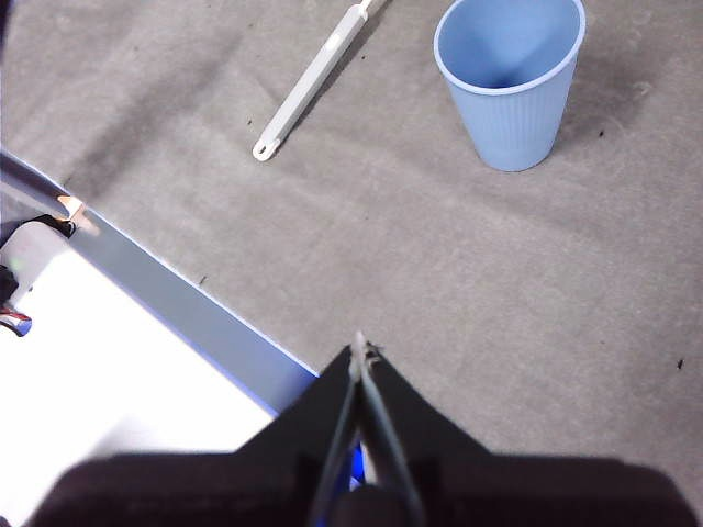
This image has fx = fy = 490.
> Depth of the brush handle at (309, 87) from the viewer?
Roughly 17.4 inches.
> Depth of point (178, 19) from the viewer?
Roughly 21.6 inches.
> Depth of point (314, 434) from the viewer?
Roughly 3.3 inches.
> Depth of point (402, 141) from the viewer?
Roughly 15.9 inches.
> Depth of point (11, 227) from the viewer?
Roughly 20.0 inches.
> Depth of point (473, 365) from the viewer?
Roughly 12.9 inches.
